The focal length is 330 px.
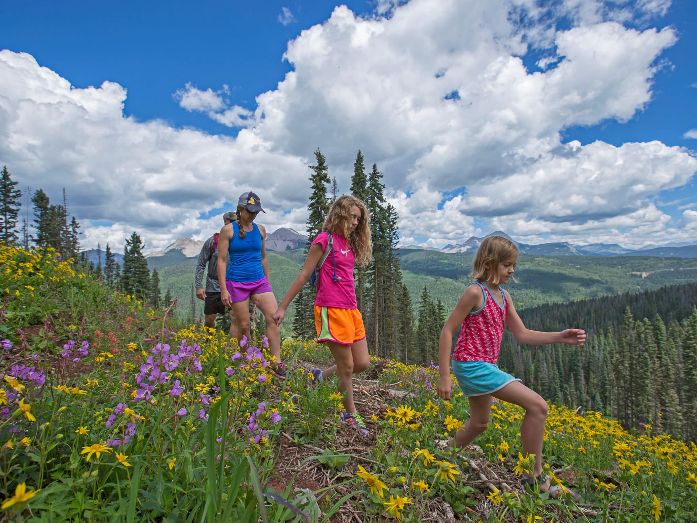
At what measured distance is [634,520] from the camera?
2646 mm

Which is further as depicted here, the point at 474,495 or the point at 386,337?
the point at 386,337

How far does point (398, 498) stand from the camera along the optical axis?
1.65 m

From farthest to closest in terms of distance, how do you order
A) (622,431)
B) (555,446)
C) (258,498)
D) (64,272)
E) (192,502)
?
(64,272)
(622,431)
(555,446)
(192,502)
(258,498)

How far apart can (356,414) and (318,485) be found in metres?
1.31

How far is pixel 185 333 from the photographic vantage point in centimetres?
414

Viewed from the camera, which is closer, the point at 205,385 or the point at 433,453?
the point at 205,385

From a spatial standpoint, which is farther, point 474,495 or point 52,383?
point 474,495

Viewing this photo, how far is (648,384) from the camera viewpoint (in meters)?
46.0

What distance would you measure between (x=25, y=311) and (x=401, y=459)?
5920 millimetres

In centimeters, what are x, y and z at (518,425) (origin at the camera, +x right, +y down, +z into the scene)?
(246, 237, 479)

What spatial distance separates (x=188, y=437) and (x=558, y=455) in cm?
437

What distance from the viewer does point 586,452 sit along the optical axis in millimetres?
3940

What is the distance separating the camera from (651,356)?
49.0m

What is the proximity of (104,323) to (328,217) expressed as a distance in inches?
181

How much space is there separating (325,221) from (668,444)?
19.9 feet

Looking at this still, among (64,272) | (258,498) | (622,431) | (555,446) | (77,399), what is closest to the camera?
(258,498)

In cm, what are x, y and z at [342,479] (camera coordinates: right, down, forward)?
(-5, 185, 280)

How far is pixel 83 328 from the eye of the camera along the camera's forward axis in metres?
5.28

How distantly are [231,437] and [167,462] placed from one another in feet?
1.43

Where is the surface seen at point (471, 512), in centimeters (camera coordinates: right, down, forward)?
(100, 204, 268)

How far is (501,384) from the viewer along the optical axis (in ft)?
10.1

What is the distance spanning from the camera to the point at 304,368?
678 cm
